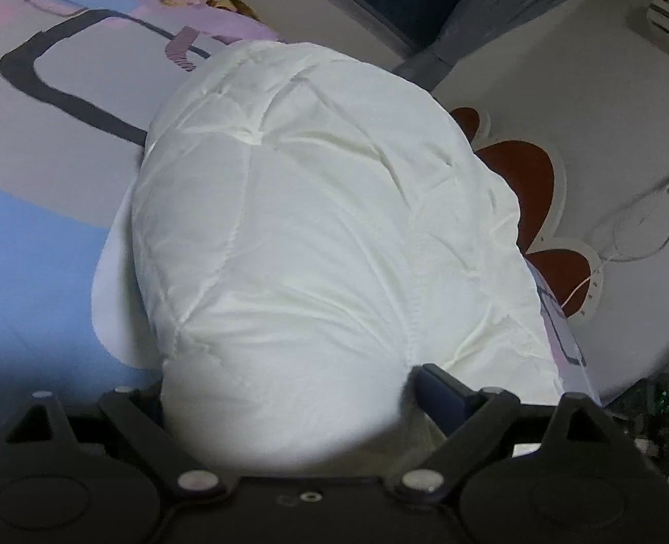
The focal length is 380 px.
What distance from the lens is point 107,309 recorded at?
15.0cm

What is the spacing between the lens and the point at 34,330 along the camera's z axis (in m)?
0.12

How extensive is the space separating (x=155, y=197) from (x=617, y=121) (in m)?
1.92

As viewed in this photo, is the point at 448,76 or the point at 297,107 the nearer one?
the point at 297,107

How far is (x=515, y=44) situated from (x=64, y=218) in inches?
93.04

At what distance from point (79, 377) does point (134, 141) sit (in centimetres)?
17.0

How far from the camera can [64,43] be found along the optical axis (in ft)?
0.72

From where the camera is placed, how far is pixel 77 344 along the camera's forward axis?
0.429 feet

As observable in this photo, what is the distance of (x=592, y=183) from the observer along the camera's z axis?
1.35m

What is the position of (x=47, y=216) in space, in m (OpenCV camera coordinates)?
(-0.142, -0.029, 0.149)

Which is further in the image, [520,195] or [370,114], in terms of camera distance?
[520,195]

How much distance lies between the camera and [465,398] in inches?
4.22

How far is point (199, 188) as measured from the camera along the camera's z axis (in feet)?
0.43

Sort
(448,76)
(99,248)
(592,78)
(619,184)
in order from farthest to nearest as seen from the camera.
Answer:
(448,76) > (592,78) > (619,184) > (99,248)

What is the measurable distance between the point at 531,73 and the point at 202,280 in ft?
7.49

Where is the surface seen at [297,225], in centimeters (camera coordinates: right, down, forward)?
(-1.3, -1.6, 13.1)

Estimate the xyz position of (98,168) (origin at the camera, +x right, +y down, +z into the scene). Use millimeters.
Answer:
(-140, -63, 190)

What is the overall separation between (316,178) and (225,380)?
0.08 metres

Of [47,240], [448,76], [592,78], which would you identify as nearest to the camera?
[47,240]

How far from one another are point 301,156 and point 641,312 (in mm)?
1509

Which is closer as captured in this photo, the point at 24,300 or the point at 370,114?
the point at 24,300

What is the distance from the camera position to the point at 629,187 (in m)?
1.21

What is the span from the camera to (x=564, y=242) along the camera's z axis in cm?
135.7
